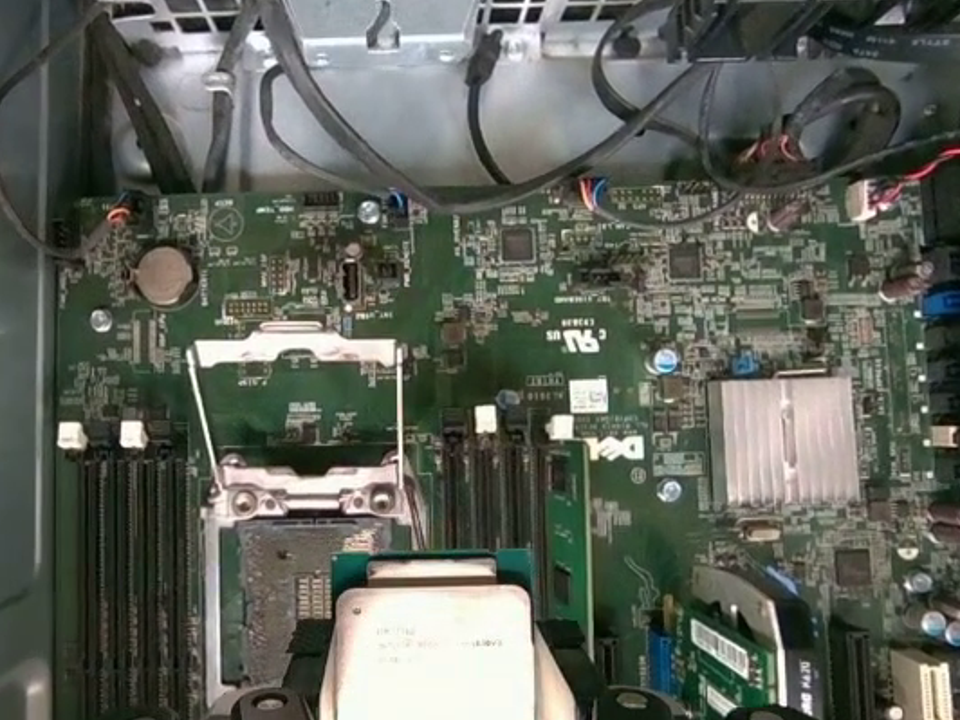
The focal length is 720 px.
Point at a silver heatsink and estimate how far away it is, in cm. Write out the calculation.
Pixel: (784, 443)
Edges: (712, 445), (856, 437)
Span in the image = √((856 - 712)² + (445 - 437)²) = 144 px
Actual span ≈ 4.6 cm
Distance from the camera = focal length × actual span / span in the image = 720 × 4.6 / 144 = 23.0 cm
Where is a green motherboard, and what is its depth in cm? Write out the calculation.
Pixel: (567, 338)
Edges: (58, 468), (926, 419)
Span in the image = √((926 - 58)² + (468 - 419)²) = 869 px
Actual span ≈ 29.9 cm
Distance from the camera = focal length × actual span / span in the image = 720 × 29.9 / 869 = 24.8 cm
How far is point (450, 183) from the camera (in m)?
0.264
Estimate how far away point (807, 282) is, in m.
0.247
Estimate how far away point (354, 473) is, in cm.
23.5
